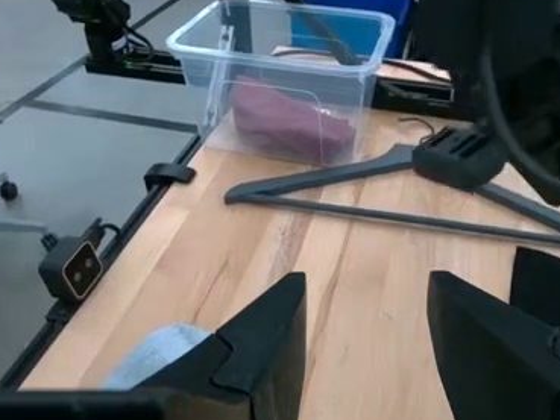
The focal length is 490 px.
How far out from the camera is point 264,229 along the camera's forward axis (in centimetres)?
56.2

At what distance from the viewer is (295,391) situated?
8.8cm

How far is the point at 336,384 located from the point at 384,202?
248 millimetres

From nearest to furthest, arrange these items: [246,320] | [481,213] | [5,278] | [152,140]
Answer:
[246,320] → [481,213] → [5,278] → [152,140]

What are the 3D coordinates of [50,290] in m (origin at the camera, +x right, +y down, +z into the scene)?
(-0.215, 0.076, 0.477)

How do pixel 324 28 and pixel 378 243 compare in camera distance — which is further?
pixel 324 28

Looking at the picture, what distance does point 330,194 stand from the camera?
0.601 metres

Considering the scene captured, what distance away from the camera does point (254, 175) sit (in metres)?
0.643

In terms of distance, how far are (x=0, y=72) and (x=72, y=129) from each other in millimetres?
931

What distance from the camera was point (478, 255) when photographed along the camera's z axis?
0.515 m

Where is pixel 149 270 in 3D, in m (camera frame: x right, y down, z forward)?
(-0.135, 0.064, 0.524)

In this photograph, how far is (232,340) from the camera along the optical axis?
0.073 meters

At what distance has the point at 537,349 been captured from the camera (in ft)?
0.212

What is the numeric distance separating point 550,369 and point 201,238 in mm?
511

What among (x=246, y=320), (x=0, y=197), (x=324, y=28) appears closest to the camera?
(x=246, y=320)

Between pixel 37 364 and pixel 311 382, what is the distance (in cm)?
24.3

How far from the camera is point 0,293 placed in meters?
1.678

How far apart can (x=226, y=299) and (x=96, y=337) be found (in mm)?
123

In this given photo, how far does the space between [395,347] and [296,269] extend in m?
0.133

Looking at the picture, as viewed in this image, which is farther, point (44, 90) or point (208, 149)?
point (44, 90)

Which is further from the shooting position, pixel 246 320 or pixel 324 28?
pixel 324 28

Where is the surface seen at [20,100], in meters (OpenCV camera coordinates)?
(-1.377, -0.583, 2.712)

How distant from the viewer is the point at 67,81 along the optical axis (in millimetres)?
2876
